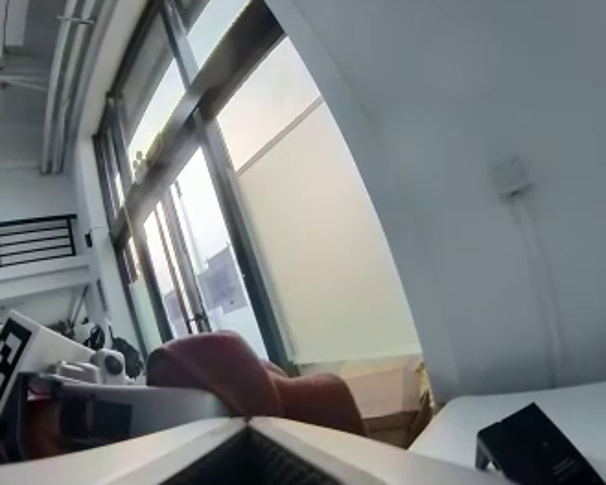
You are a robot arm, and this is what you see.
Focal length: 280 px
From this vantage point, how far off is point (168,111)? 87.4 in
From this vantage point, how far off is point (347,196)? 50.0 in
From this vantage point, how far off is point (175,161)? 79.3 in
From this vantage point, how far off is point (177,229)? 83.9 in
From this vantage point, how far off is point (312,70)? 36.0 in
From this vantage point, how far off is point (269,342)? 61.3 in
